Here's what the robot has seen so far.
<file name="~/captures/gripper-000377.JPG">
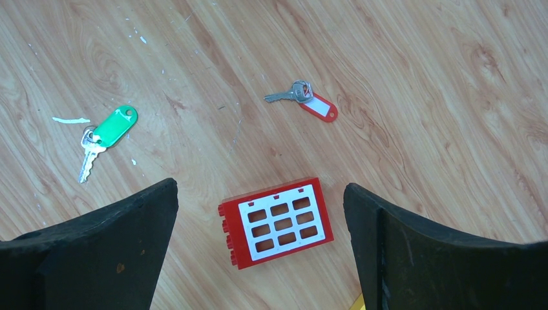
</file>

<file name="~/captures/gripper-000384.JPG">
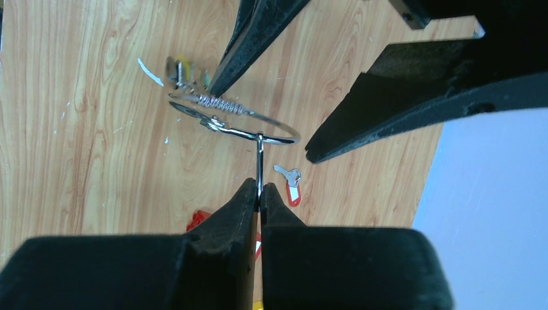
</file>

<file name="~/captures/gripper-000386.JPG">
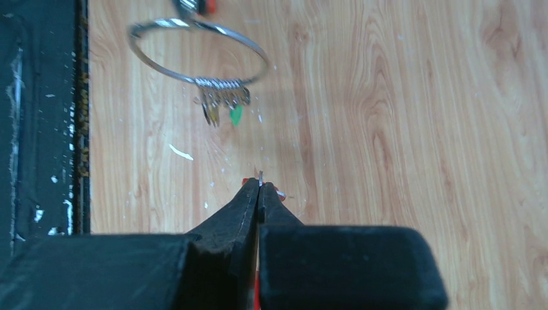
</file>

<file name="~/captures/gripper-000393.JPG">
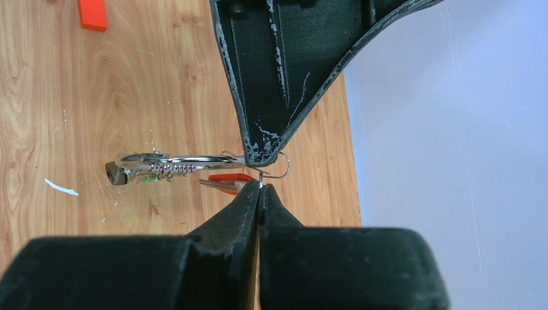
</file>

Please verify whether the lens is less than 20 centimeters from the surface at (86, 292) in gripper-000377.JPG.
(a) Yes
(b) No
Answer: (a) Yes
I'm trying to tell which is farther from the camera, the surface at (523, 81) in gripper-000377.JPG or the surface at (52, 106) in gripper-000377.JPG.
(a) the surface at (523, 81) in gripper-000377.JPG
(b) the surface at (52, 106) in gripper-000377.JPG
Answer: (a) the surface at (523, 81) in gripper-000377.JPG
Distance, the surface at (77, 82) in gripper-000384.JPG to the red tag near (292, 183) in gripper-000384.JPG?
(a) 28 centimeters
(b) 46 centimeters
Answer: (a) 28 centimeters
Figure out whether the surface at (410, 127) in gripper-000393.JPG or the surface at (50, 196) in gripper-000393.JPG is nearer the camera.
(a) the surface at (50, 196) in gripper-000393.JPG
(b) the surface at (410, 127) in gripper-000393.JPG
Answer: (a) the surface at (50, 196) in gripper-000393.JPG
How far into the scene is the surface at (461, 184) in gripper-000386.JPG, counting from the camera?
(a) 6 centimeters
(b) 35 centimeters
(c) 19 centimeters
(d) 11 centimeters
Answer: (b) 35 centimeters
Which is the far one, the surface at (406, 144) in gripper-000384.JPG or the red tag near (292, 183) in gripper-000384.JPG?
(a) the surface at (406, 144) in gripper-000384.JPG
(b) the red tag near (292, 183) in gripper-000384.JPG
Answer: (a) the surface at (406, 144) in gripper-000384.JPG
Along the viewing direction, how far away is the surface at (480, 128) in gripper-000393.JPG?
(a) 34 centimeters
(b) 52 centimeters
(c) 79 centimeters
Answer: (b) 52 centimeters
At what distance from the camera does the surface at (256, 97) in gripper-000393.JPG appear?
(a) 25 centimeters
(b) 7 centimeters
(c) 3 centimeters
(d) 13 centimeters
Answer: (d) 13 centimeters
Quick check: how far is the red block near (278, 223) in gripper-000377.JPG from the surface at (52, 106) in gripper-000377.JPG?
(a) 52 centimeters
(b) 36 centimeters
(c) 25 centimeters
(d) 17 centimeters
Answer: (c) 25 centimeters
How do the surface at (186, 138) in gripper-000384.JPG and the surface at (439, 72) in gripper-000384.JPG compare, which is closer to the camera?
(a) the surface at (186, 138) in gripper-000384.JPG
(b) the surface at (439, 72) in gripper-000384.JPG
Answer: (b) the surface at (439, 72) in gripper-000384.JPG
